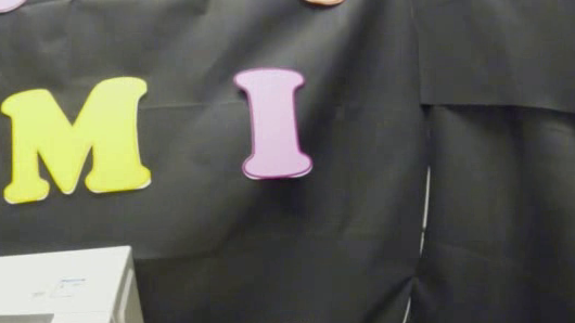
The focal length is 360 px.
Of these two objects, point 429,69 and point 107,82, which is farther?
point 429,69

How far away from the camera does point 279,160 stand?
848mm

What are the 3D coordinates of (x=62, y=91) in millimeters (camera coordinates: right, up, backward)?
(-504, 229, -684)

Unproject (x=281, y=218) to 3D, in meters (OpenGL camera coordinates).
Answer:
(-0.014, -0.160, -0.851)

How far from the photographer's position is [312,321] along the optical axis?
0.88m

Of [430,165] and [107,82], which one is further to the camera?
[430,165]

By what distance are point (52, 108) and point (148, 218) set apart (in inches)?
15.15

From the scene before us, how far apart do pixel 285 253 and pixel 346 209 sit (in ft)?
0.69

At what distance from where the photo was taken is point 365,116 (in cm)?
92.6

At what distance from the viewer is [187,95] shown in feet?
2.60

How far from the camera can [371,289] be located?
94.0cm

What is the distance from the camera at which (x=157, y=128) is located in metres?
0.76

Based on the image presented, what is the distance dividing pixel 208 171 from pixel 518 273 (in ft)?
2.62

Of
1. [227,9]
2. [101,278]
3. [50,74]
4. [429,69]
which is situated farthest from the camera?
[429,69]

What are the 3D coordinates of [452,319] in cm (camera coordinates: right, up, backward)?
(50.2, -46.5, -82.2)

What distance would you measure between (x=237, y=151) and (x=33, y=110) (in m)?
0.50

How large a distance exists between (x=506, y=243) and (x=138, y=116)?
936 millimetres

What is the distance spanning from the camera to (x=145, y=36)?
759mm

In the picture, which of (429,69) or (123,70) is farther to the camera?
(429,69)

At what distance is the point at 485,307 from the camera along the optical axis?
0.73 m

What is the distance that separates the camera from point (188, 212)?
30.61 inches

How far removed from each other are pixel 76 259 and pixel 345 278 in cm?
69.9

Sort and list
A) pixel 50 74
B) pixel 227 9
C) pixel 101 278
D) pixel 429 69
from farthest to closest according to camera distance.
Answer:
pixel 429 69, pixel 227 9, pixel 50 74, pixel 101 278
